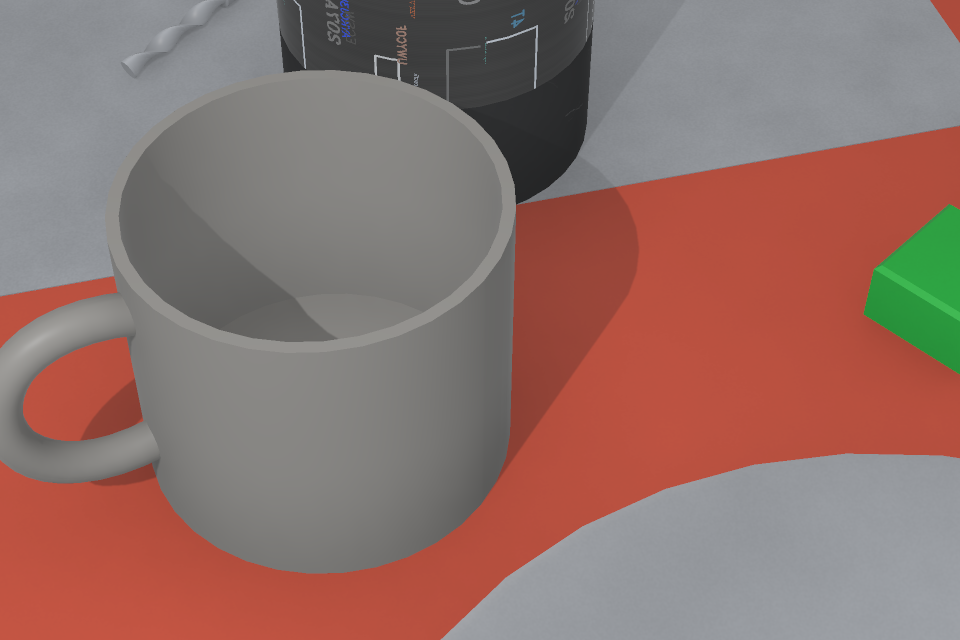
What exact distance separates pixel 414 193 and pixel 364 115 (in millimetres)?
25

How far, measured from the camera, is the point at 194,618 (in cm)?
42.1

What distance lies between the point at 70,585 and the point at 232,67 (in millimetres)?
190

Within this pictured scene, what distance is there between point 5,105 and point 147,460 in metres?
0.162

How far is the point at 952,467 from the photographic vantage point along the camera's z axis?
16.79 inches

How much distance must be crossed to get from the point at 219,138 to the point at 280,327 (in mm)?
63

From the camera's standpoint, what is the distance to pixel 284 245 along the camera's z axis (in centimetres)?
47.0

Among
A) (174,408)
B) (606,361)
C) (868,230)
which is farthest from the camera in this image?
(868,230)

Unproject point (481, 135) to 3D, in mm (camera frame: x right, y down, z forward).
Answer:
(0, -42, 418)

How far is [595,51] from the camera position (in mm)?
562

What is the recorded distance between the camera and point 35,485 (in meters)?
0.447

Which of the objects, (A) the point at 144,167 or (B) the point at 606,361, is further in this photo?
(B) the point at 606,361

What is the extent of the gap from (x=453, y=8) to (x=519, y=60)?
2.8 cm

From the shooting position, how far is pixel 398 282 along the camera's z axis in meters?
0.478

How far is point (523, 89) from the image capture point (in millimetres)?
485

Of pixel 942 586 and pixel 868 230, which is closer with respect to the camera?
pixel 942 586

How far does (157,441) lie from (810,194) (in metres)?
0.203

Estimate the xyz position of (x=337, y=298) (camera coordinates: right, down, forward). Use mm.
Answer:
(-38, -6, 485)

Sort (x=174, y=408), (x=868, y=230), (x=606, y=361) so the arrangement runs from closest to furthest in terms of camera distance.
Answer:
(x=174, y=408)
(x=606, y=361)
(x=868, y=230)

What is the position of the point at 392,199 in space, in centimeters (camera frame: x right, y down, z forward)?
(-2.2, -3.0, 45.7)

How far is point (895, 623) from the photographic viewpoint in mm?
411

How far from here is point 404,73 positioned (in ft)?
1.552
